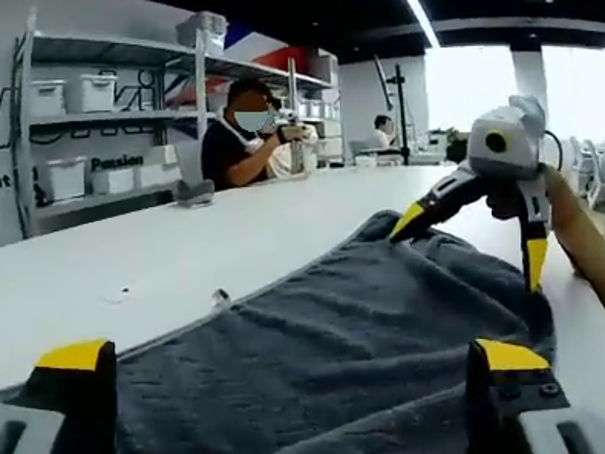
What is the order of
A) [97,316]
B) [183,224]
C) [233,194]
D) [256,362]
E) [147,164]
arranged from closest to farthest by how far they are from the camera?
[256,362]
[97,316]
[183,224]
[233,194]
[147,164]

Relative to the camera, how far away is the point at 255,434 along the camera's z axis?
17.1cm

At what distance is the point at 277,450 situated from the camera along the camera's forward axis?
158 mm

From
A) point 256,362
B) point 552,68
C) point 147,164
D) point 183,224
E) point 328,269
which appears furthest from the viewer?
point 552,68

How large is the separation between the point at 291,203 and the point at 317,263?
505 millimetres

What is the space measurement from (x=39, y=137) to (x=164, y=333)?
249.4 centimetres

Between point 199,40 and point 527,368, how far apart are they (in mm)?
2929

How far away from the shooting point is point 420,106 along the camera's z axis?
535.7 cm

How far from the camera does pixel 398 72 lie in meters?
2.088

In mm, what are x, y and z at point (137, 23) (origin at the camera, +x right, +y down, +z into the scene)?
(-1613, -1913, 2360)

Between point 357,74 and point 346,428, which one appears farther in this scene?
point 357,74

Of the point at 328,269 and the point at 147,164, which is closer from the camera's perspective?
the point at 328,269

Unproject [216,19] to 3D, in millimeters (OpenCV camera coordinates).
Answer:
(-816, -1930, 2507)

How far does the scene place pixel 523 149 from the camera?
252 mm

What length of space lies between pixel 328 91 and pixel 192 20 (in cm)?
297.6

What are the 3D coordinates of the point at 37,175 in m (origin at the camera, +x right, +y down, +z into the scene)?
(-1.998, -0.329, 1.806)

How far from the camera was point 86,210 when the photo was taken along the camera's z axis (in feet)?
7.186

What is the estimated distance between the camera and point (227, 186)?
4.905ft

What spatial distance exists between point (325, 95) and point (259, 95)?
389.1cm

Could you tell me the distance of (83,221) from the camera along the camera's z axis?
2.183 meters

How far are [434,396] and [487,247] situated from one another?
0.349m

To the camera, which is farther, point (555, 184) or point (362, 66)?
point (362, 66)

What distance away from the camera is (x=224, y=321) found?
0.315 metres
